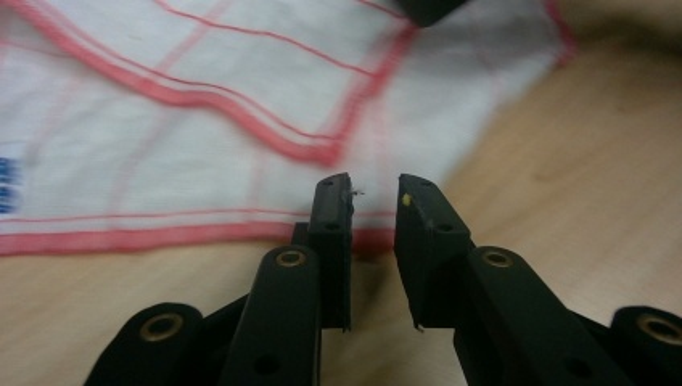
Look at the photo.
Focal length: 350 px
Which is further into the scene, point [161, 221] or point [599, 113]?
Point [599, 113] sits farther back.
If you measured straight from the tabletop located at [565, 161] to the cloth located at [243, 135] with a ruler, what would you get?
Roughly 12.8 centimeters in a straight line.
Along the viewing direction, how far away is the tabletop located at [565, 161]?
Somewhere near 13.5 centimeters.
